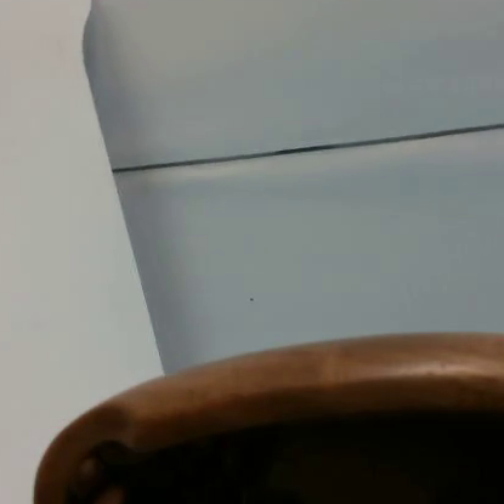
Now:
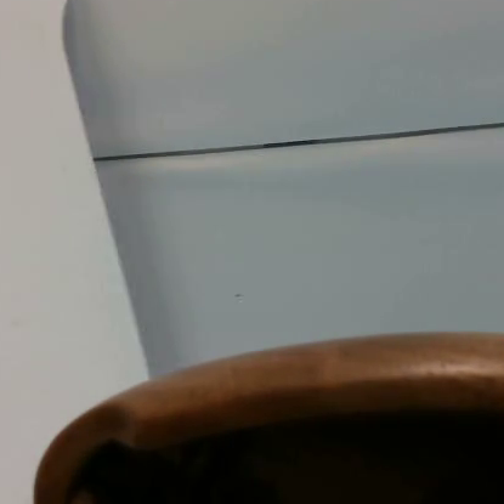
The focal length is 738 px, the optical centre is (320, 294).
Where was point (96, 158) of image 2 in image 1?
[116, 169]
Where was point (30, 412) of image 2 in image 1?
[55, 411]
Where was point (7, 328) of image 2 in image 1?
[32, 330]
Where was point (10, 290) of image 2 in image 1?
[34, 294]
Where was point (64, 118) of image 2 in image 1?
[85, 129]
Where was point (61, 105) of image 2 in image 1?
[81, 117]
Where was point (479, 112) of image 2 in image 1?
[484, 113]
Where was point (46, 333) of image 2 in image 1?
[70, 335]
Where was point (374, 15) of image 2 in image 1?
[380, 22]
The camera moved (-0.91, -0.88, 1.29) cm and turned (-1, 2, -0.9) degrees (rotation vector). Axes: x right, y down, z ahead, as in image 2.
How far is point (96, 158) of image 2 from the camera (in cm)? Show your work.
In image 1: (116, 169)
Lens distortion: small
Corrected for the turn = (116, 169) rotated by (1, -2, 0.9) degrees = (89, 151)
Disparity in x = 89 - 96 = -7 px, too small to triangulate
Depth by eye ~ 56.8 cm
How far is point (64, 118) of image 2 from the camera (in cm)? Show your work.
In image 1: (85, 129)
Lens distortion: small
Corrected for the turn = (85, 129) rotated by (1, -2, 0.9) degrees = (58, 109)
Disparity in y = 109 - 118 = -9 px, too small to triangulate
Depth by eye ~ 51.1 cm
